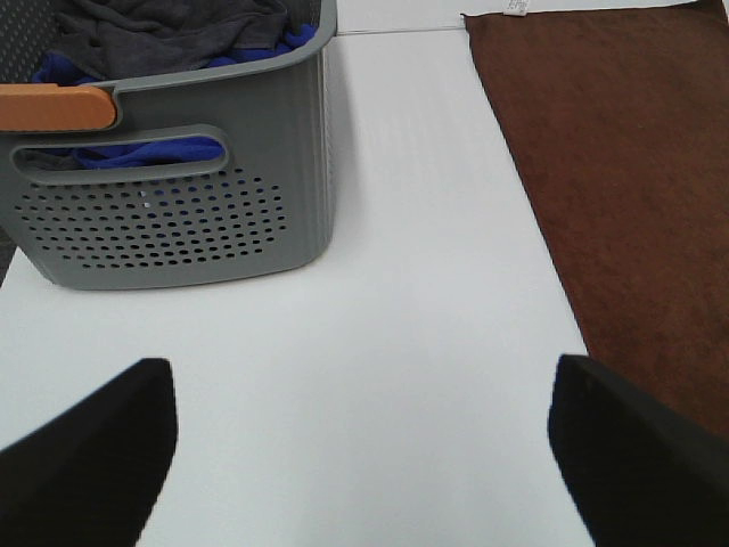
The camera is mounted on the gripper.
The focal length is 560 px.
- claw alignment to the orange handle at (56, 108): 15.3 cm left, 3.7 cm up.
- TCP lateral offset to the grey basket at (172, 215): 12.1 cm left.
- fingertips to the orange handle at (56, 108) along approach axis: 19.6 cm.
